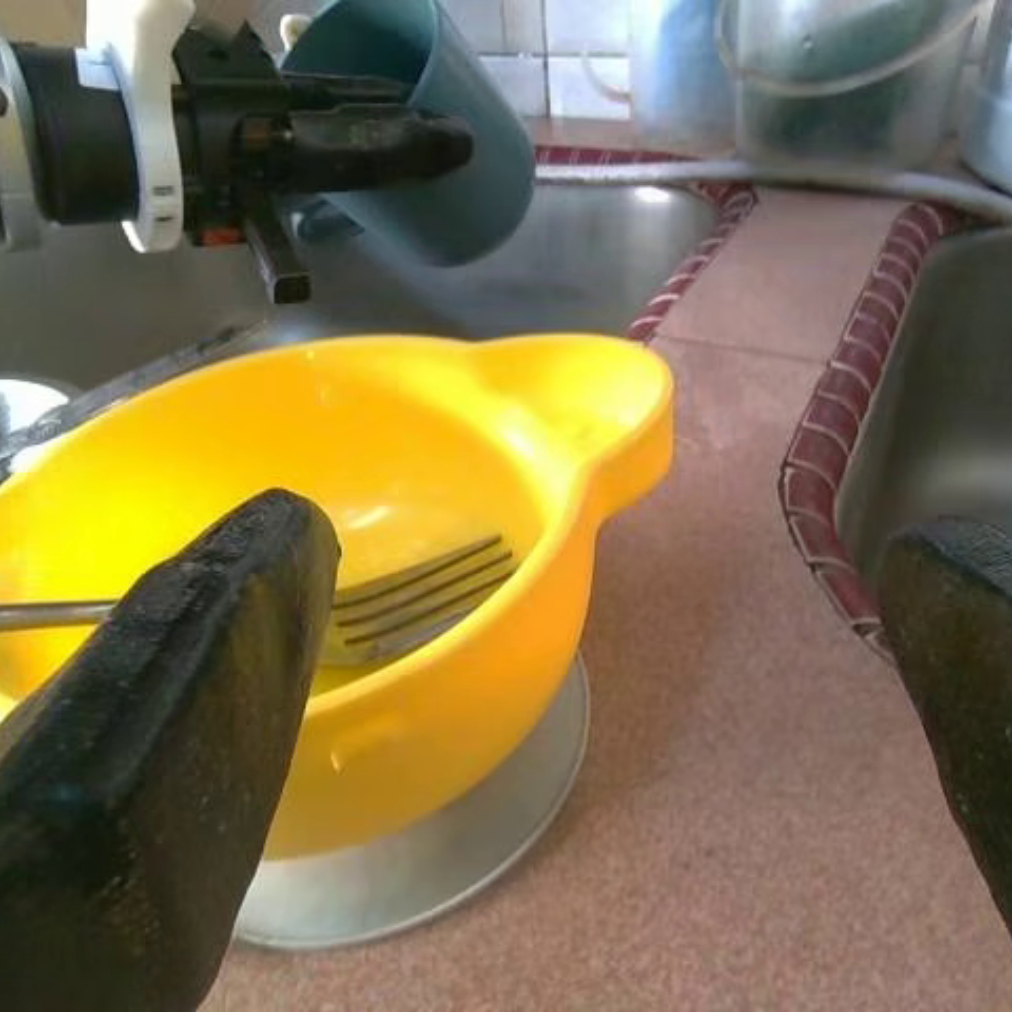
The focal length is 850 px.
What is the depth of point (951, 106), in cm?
39.3
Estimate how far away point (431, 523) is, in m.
0.19
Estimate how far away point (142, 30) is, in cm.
21.8
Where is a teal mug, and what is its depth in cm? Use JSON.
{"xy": [452, 220], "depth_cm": 32.7}
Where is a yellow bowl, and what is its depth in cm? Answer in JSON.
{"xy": [433, 443], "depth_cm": 18.7}
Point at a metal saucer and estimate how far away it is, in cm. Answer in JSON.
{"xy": [372, 890], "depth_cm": 14.1}
